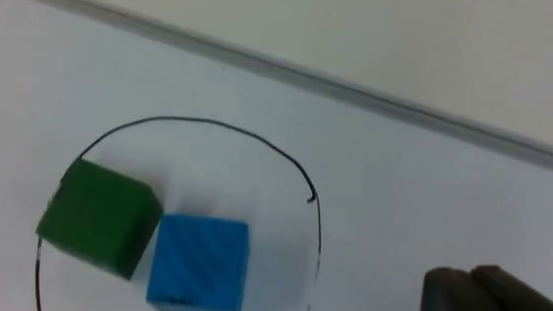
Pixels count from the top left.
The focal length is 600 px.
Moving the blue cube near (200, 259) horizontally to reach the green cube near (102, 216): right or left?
Left.
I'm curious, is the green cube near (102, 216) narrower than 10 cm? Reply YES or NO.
YES.
